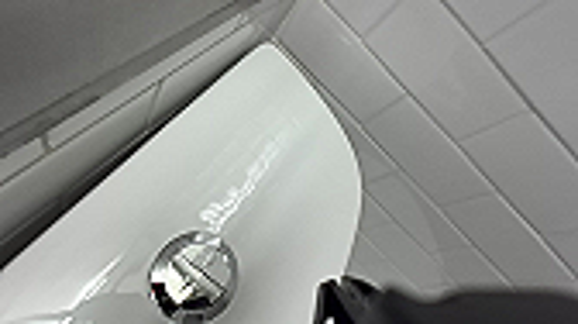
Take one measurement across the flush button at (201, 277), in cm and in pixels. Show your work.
Physical size ≈ 5.8 cm
Edge pixels: (149, 277), (235, 277)
Size in the image = 235 - 149 = 86 px
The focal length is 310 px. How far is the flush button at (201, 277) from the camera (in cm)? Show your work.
Depth = focal length · physical size / size in the image = 310 · 5.8 / 86 = 20.9 cm
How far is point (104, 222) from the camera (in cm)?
20.3
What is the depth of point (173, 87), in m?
0.245
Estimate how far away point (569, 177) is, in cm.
29.4
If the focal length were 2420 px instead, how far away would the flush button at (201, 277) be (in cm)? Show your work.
Depth = focal length · physical size / size in the image = 2420 · 5.8 / 86 = 163.2 cm
